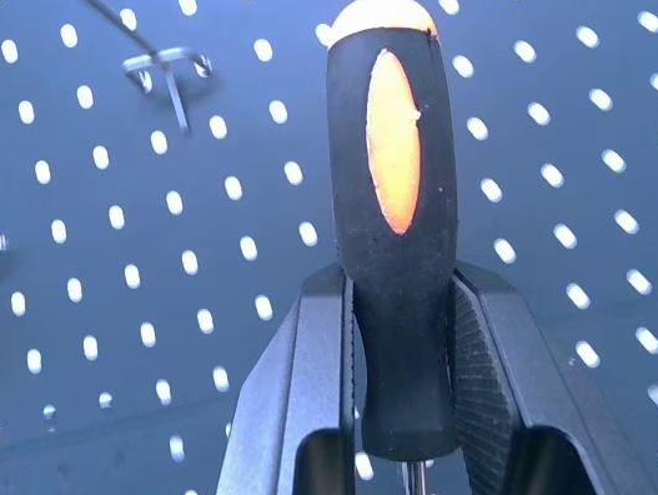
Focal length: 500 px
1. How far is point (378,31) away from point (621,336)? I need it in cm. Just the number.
12
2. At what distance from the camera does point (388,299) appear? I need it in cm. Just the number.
9
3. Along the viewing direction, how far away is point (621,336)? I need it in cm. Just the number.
15
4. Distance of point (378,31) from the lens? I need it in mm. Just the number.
85
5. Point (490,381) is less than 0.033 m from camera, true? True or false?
False.
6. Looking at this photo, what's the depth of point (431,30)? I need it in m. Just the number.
0.09
